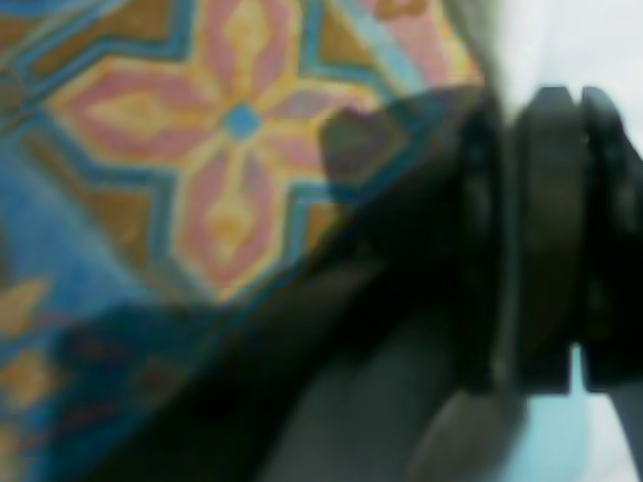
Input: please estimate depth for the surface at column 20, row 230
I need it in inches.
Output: 7.8 in
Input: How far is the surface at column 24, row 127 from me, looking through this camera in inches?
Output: 7.8 in
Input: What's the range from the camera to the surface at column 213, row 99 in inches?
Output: 7.7 in
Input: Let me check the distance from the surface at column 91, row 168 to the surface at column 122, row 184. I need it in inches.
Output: 0.3 in
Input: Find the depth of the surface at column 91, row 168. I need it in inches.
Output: 7.7 in
